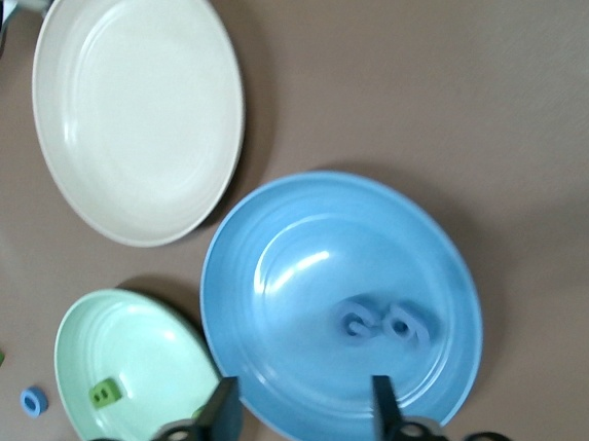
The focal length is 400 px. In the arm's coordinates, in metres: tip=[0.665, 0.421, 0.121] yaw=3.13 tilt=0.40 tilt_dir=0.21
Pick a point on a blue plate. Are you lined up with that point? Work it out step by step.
Blue plate: at (299, 411)
Spot straight below the gripper: (380, 303)
Error right in the picture ~ -0.061 m
Error up in the picture ~ -0.092 m
Picture right, in the arm's axes = (cos(yaw), sin(yaw)) = (cos(3.13), sin(3.13)) = (-1.000, 0.012)
Picture up, in the arm's axes = (-sin(yaw), cos(yaw)) = (-0.012, -1.000)
Move = error right * picture right + error up * picture up = -0.061 * (-1.000, 0.012) + (-0.092) * (-0.012, -1.000) = (0.062, 0.091) m
Target = tip + move = (0.665, 0.421) + (0.062, 0.091) = (0.727, 0.512) m
Distance to move = sqrt(0.062**2 + 0.091**2) = 0.110 m
Lined up (within 0.02 m)? 0.110 >= 0.02, so no
